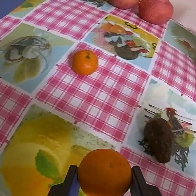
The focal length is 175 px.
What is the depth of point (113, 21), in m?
0.294
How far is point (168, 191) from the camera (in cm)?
19.7
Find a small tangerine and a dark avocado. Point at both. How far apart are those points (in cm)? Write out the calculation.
Small tangerine: at (84, 62), depth ≈ 21.1 cm
Dark avocado: at (160, 142), depth ≈ 19.5 cm
Gap across the image ≈ 13.3 cm
Depth gap = 21.1 - 19.5 = 1.6 cm
Distance = sqrt(gap across the image^2 + depth gap^2) = sqrt(13.3^2 + 1.6^2) = 13.4 cm
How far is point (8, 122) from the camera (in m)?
0.183
